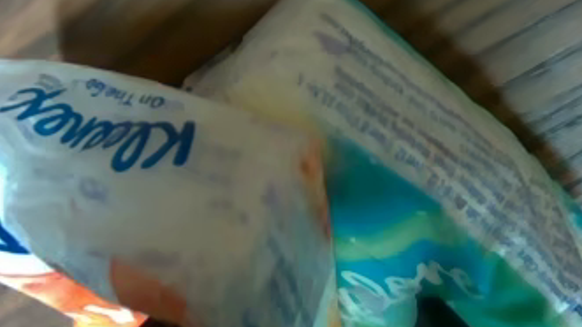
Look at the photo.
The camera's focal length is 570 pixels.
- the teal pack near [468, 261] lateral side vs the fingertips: Right.
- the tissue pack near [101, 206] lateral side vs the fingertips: Left.
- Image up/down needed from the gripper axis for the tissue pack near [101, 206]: Up.
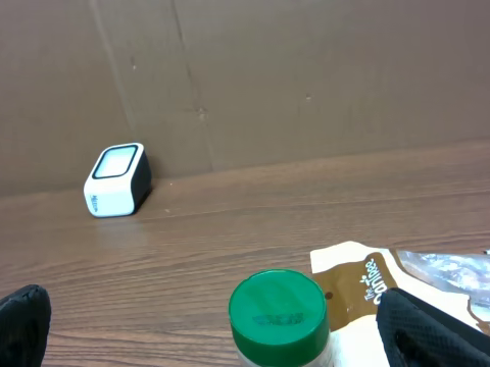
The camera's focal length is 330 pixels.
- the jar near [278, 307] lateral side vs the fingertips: Right.
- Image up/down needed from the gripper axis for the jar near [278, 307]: Down.
